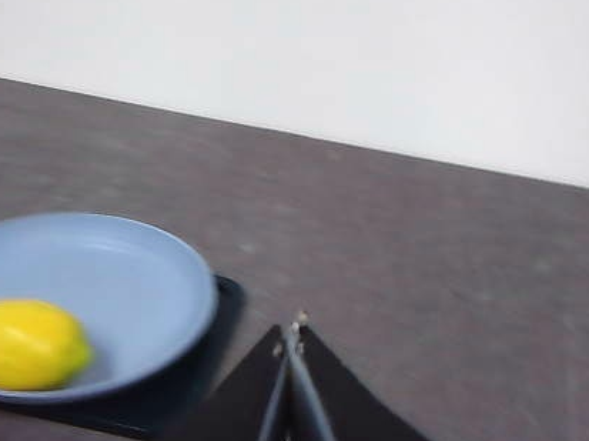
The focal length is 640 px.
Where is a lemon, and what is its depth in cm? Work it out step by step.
Position in the image: (16, 343)
Edge pixels: (19, 300), (19, 390)
Size in the image = 390 − 300 = 90 px
Real size ≈ 5.0 cm
Depth = focal length × real size / size in the image = 640 × 5.0 / 90 = 35.6 cm
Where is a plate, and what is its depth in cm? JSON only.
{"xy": [129, 279], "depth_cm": 48.5}
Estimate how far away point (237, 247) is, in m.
0.567
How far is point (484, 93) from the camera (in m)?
0.749
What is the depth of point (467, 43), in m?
0.725
